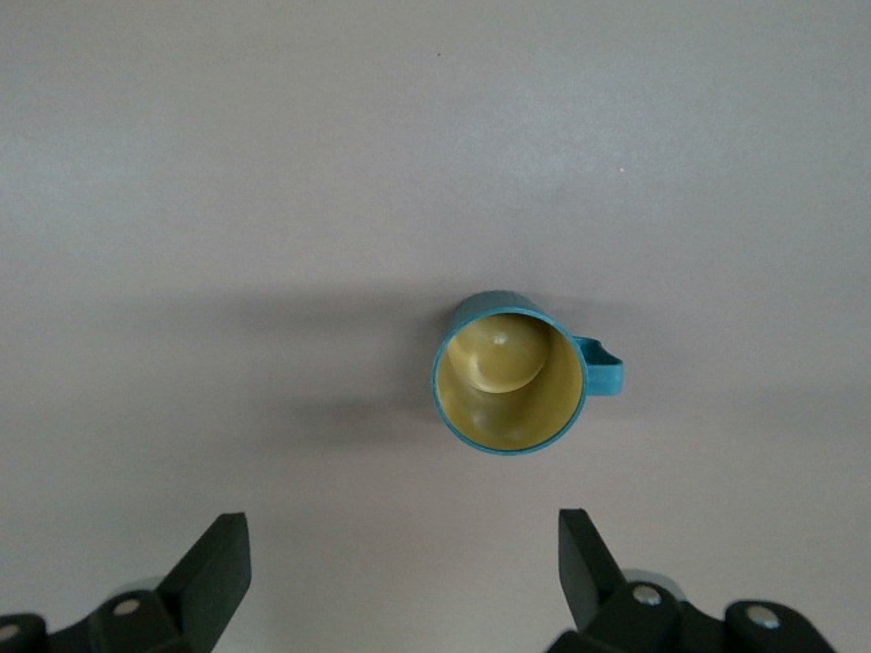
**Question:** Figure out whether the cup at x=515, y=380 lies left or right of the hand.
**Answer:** right

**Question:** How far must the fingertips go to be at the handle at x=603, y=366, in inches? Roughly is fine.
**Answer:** 6 in

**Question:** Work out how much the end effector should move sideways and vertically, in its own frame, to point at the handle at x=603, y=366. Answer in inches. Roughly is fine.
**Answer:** right 4 in, up 1 in

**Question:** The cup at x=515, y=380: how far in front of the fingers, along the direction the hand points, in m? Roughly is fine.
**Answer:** 0.21 m

